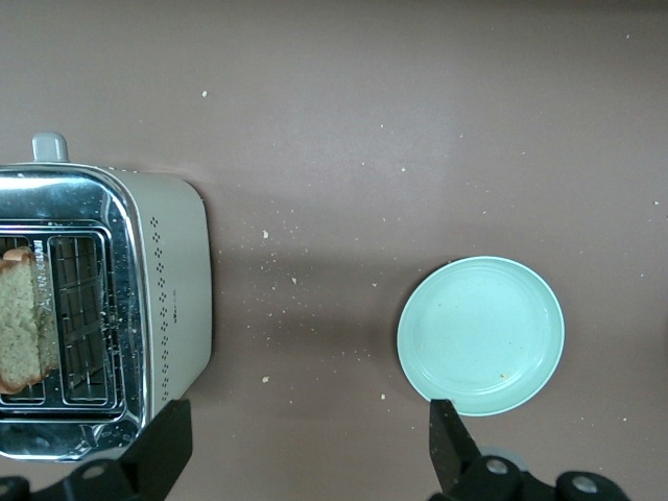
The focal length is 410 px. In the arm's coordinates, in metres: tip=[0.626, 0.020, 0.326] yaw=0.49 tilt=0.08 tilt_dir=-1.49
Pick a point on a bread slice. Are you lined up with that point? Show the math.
Bread slice: pixel (21, 329)
Where the gripper would land: (338, 262)
Offset right in the image ≈ -0.235 m
Offset up in the image ≈ -0.013 m
Image right, in the arm's axes = (cos(yaw), sin(yaw)) = (cos(0.49), sin(0.49)) = (0.882, 0.471)
Image up, in the arm's axes = (-sin(yaw), cos(yaw)) = (-0.471, 0.882)
Move = offset right × image right + offset up × image up = -0.235 × (0.882, 0.471) + (-0.013) × (-0.471, 0.882) = (-0.201, -0.122) m
Goal = tip + move = (0.626, 0.020) + (-0.201, -0.122) = (0.425, -0.102) m
Distance to move = √((-0.201)² + (-0.122)²) = 0.235 m
Lined up (within 0.02 m)? 0.235 ≥ 0.02, so no
